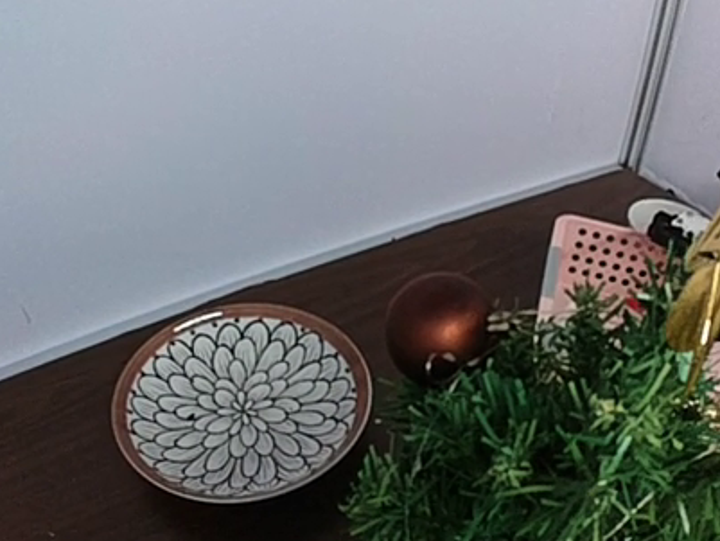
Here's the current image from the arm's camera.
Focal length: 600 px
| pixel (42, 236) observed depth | 19.9 inches |
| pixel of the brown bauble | (439, 322) |
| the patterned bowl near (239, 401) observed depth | 19.0 inches |
